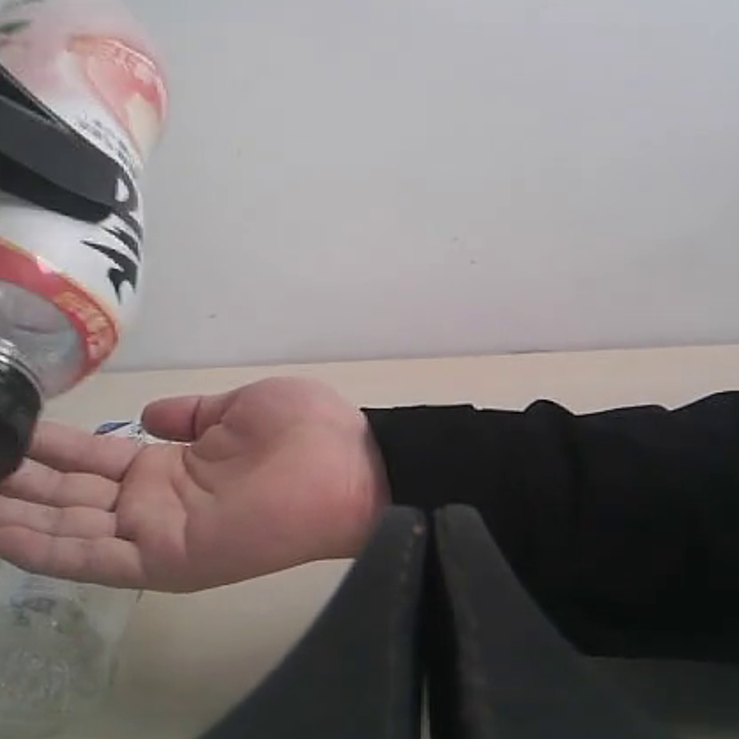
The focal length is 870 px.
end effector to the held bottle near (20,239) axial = 0.08 metres
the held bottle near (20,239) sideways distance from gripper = left by 0.09 metres
